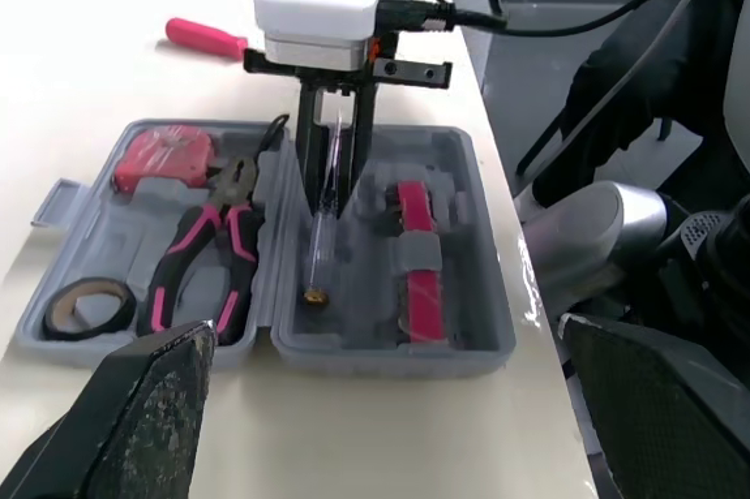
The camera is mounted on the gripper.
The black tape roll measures 5 centimetres across.
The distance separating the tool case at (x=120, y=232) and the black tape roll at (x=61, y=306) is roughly 6 centimetres.
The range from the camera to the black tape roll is 26 centimetres.
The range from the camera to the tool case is 31 centimetres.
